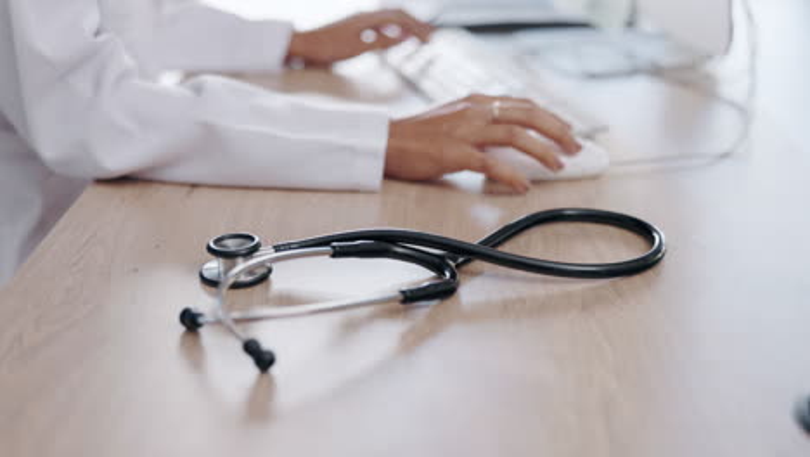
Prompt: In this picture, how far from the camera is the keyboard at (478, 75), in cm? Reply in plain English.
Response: The keyboard at (478, 75) lies at roughly 125.5 cm from the camera.

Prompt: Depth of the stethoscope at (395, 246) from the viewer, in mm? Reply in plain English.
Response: In camera coordinates, the stethoscope at (395, 246) has a depth of 865 mm.

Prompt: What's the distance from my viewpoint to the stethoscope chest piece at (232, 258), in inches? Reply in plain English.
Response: Seen from the camera, the stethoscope chest piece at (232, 258) lies at a depth of 33.0 in.

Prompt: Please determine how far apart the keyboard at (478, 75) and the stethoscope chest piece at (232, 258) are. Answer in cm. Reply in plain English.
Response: The estimated distance from the stethoscope chest piece at (232, 258) to the keyboard at (478, 75) is 48.3 cm.

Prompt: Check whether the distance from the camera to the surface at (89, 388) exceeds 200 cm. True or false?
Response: false

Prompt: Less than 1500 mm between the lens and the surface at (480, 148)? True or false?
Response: true

